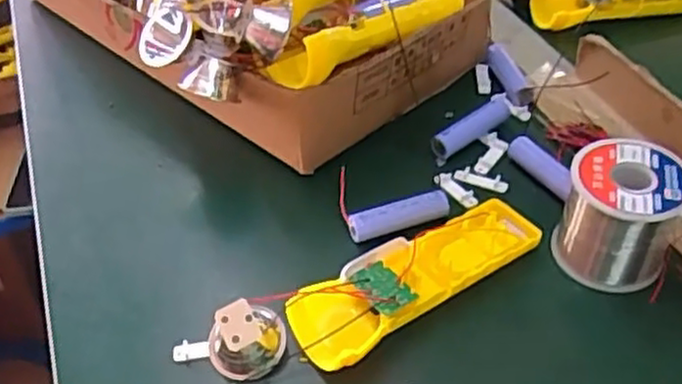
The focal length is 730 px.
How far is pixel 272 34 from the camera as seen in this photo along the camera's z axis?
47.3 cm

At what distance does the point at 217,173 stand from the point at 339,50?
0.446 ft

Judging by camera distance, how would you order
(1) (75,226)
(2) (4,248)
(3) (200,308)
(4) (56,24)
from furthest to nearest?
(2) (4,248)
(4) (56,24)
(1) (75,226)
(3) (200,308)

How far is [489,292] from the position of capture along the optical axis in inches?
17.27

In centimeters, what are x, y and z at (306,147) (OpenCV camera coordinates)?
(-2.4, -3.1, 50.5)

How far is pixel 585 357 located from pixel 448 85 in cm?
26.9

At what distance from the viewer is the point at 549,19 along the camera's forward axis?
2.159 ft

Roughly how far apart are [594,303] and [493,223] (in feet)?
0.248

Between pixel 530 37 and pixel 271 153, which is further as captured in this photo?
pixel 530 37

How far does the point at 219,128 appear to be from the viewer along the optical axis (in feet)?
1.885

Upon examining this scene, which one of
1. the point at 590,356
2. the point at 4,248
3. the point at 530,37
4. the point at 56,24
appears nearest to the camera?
the point at 590,356

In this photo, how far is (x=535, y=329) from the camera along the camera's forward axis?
418 mm

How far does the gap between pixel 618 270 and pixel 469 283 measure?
0.294 ft

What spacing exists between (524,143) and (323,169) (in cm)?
14.3

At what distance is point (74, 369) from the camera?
40.7 centimetres

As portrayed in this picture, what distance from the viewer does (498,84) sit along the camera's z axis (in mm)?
595

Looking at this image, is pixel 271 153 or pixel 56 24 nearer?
pixel 271 153

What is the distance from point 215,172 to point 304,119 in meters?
0.095

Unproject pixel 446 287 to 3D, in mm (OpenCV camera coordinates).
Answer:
(61, 56, 427)

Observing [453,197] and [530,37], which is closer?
[453,197]

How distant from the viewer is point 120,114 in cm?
60.1

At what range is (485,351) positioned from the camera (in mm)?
408

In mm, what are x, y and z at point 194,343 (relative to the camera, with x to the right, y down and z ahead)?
(-85, 87, 417)
